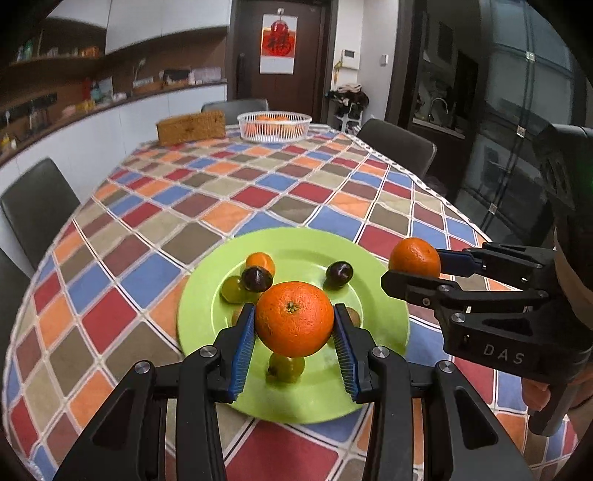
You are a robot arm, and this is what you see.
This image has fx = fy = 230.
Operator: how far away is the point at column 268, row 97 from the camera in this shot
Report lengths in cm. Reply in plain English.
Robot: From the lens, the point at column 268, row 97 is about 187.3 centimeters away.
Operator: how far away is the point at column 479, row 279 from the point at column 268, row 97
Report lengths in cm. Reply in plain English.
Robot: As the crow flies, the point at column 268, row 97 to the point at column 479, row 279 is 231.1 centimeters.
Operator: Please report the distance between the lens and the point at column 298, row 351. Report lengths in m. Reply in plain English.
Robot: From the viewpoint of this photo, the point at column 298, row 351 is 0.097 meters away.
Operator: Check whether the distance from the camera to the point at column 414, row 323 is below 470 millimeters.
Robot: Yes
